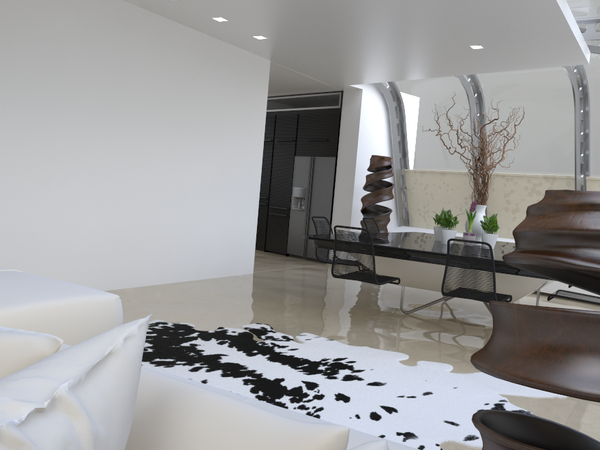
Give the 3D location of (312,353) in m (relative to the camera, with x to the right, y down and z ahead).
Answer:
(0.09, 0.93, 4.37)

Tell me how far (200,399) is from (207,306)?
499 centimetres

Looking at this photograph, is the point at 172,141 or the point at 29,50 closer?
the point at 29,50

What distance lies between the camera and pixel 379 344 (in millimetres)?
4852

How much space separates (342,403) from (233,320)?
83.5 inches

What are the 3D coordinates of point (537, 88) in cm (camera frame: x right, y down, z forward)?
(335, -193, 847)

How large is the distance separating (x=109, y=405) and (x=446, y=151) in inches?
380

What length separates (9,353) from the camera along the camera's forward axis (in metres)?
0.92

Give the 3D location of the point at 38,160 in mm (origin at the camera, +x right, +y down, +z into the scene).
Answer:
(-2315, -570, 5391)

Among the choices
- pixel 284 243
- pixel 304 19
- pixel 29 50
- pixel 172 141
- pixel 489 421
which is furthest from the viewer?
pixel 284 243

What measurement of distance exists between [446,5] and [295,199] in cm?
588

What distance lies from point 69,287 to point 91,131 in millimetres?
4522

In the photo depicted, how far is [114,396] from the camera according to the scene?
2.37 feet

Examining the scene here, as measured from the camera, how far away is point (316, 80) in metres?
9.27

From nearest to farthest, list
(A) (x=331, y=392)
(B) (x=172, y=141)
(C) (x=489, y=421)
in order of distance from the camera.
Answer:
1. (C) (x=489, y=421)
2. (A) (x=331, y=392)
3. (B) (x=172, y=141)

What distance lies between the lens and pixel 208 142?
23.9 feet

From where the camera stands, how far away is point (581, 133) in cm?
817

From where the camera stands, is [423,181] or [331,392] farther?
[423,181]

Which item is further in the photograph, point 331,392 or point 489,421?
point 331,392

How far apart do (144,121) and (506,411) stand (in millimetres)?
5328

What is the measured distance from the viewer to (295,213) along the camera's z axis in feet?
35.2

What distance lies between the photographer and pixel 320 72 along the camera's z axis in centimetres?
867

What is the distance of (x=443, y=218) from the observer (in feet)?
20.4
